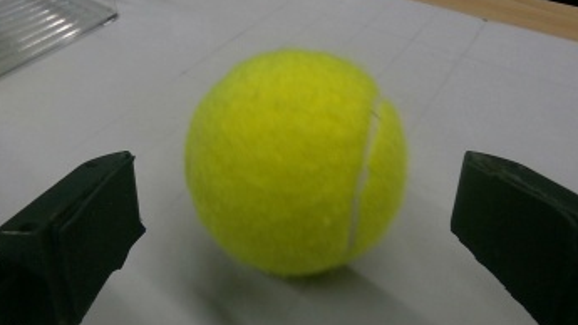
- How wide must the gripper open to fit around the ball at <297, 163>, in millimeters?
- It's about 60 millimeters across.
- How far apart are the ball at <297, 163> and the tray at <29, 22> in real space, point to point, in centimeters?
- About 24.8 centimeters.
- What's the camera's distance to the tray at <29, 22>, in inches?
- 9.6 inches from the camera.
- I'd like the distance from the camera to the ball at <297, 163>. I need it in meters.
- Its depth is about 0.083 meters.
